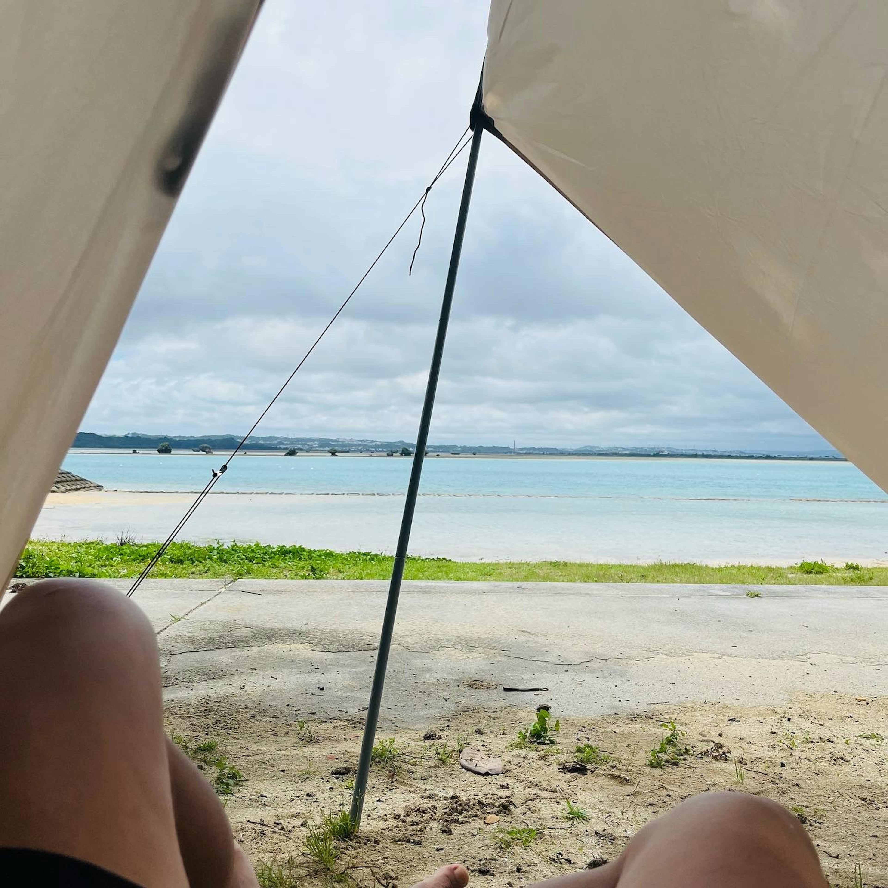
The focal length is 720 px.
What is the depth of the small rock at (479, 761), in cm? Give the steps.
Opposite edges: (459, 755), (504, 771)
Real size ≈ 16.5 cm
Apparent size = √((504 − 459)² + (771 − 755)²) = 48 px
Distance from the camera = focal length × real size ÷ apparent size = 720 × 16.5 ÷ 48 = 247.5 cm
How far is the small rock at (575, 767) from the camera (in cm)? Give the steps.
Opposite edges: (558, 766), (589, 769)
Real size ≈ 10.7 cm
Apparent size = √((589 − 558)² + (769 − 766)²) = 31 px
Distance from the camera = focal length × real size ÷ apparent size = 720 × 10.7 ÷ 31 = 248.5 cm
